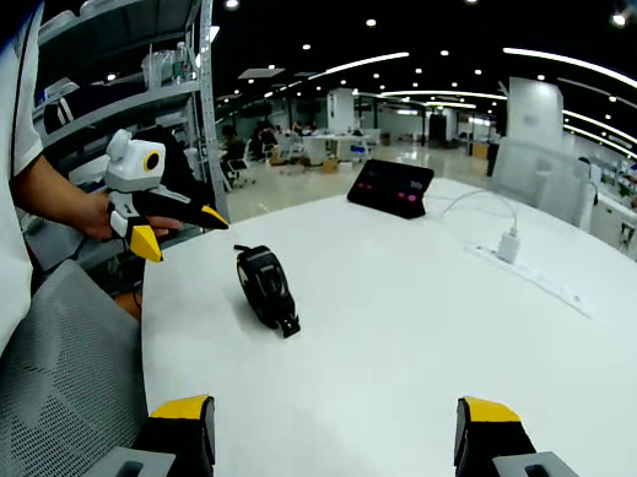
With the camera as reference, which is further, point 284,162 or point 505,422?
point 284,162

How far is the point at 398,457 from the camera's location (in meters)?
0.145

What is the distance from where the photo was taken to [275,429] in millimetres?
178

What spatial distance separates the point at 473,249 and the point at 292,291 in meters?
0.356

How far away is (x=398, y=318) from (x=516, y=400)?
178 millimetres

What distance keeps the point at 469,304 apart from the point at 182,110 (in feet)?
5.283

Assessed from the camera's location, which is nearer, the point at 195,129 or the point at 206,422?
the point at 206,422

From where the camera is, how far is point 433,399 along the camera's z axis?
0.631 feet

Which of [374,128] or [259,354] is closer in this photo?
[259,354]

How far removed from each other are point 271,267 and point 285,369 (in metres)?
0.114

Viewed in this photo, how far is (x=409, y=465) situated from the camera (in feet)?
0.450

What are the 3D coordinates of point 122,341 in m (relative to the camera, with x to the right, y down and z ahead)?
(-0.284, 0.134, 0.270)

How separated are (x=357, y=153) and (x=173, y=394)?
436.1 cm

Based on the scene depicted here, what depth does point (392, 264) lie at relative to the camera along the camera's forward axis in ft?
1.359

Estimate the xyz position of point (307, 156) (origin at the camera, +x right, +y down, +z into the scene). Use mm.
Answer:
(-207, -1468, 4470)

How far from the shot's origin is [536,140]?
2918mm

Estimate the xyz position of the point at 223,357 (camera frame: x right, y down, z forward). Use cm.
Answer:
(-10.8, 13.0, 25.5)

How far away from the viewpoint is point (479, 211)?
0.648 m

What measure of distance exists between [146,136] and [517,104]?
16.409 feet

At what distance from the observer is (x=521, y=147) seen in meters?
0.822

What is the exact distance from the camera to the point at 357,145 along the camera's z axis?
424.1 centimetres

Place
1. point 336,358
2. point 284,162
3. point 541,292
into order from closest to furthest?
1. point 336,358
2. point 541,292
3. point 284,162

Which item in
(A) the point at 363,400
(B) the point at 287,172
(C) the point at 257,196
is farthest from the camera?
(B) the point at 287,172
